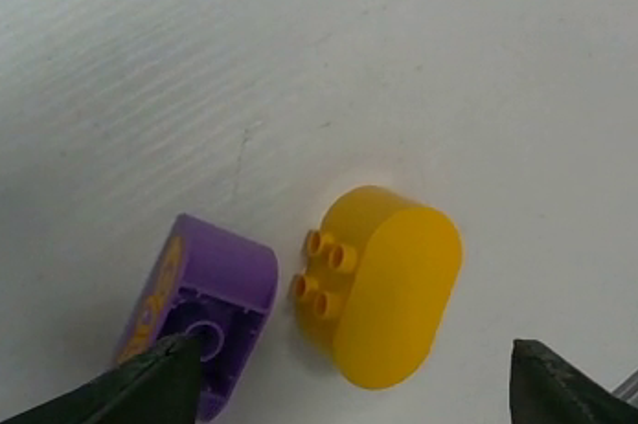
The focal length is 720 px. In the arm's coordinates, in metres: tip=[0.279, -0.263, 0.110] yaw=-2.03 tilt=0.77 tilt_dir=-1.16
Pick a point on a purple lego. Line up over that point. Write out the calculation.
Purple lego: at (210, 292)
Spot straight below the gripper: (221, 260)
Gap right in the image ≈ -0.005 m
Gap up in the image ≈ -0.008 m
Image right, in the arm's axes = (cos(yaw), sin(yaw)) = (cos(-2.03), sin(-2.03)) = (-0.443, -0.896)
Image up, in the arm's axes = (-sin(yaw), cos(yaw)) = (0.896, -0.443)
Move = gap right · image right + gap up · image up = -0.005 · (-0.443, -0.896) + (-0.008) · (0.896, -0.443) = (-0.005, 0.008) m
Target = tip + move = (0.279, -0.263) + (-0.005, 0.008) = (0.274, -0.255) m
Distance to move = √((-0.005)² + 0.008²) = 0.009 m
Lined up already (within 0.02 m)? 0.009 < 0.02, so yes
